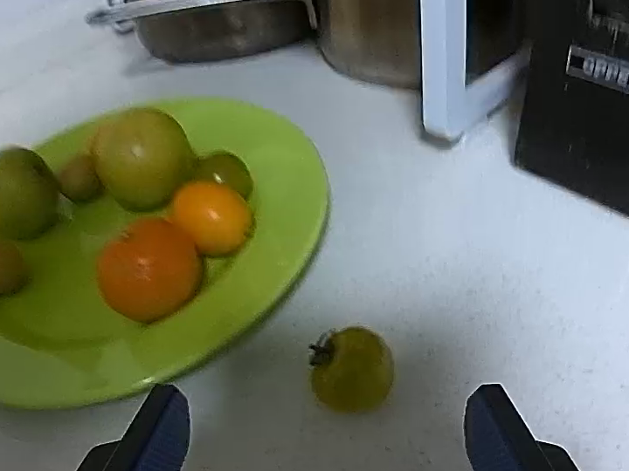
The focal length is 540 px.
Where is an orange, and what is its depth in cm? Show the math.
Location: (151, 267)
Opposite edges: (117, 237), (180, 306)
Apparent size = √((180 - 117)² + (306 - 237)²) = 93 px
True size ≈ 3.6 cm
Depth = focal length · true size / apparent size = 540 · 3.6 / 93 = 20.9 cm
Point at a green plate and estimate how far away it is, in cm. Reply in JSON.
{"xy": [44, 346], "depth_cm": 20.4}
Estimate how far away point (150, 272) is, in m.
0.196
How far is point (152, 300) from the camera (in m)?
0.198
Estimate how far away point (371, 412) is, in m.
0.181
